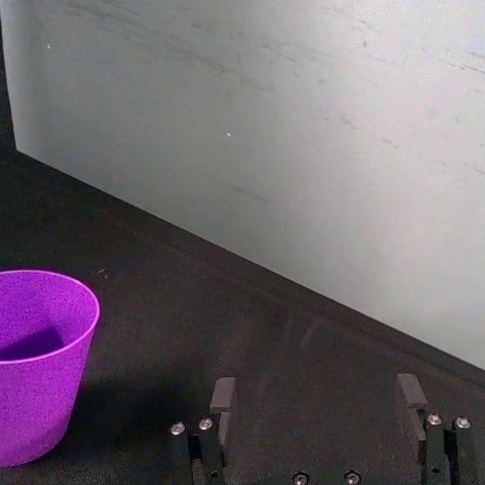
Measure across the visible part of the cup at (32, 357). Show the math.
True size ≈ 9.7 cm
Opposite edges: (32, 270), (32, 459)
Apparent size = 459 − 270 = 189 px
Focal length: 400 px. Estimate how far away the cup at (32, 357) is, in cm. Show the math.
Distance from the camera = focal length × true size / apparent size = 400 × 9.7 / 189 = 20.5 cm
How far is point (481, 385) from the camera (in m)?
0.38
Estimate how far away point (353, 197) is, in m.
0.68
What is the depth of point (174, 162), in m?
0.76
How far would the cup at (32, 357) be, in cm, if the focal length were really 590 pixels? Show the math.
Distance from the camera = focal length × true size / apparent size = 590 × 9.7 / 189 = 30.3 cm
